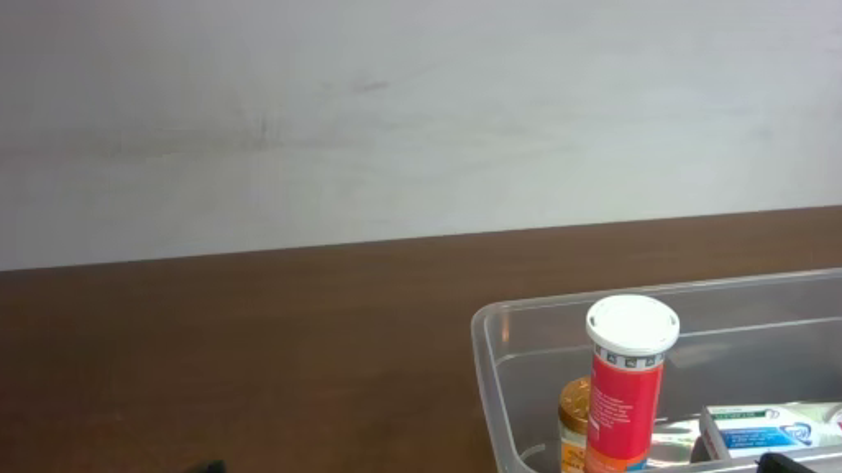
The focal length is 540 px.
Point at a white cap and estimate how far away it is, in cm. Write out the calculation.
Pixel: (632, 322)
Opposite edges: (586, 325), (678, 325)
Size in pixels = 678 - 586 = 92 px
Real size: about 3.4 cm
Depth = focal length * real size / size in pixels = 540 * 3.4 / 92 = 20.0 cm
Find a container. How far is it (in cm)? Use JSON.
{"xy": [788, 335], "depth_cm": 33.4}
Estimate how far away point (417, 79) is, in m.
0.552
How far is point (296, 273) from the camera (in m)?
0.559
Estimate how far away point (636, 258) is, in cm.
57.4
